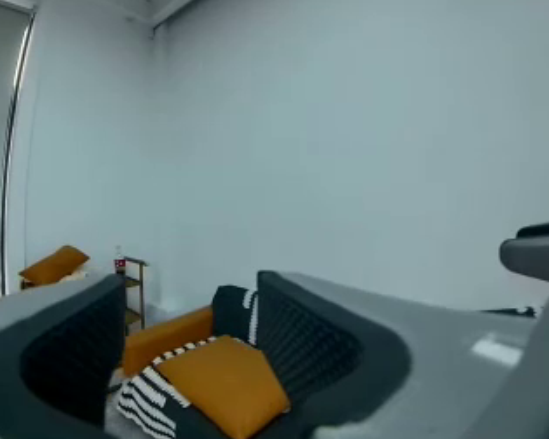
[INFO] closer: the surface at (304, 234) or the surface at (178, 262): surface at (304, 234)
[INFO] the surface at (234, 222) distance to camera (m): 1.6
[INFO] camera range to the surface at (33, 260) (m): 1.2
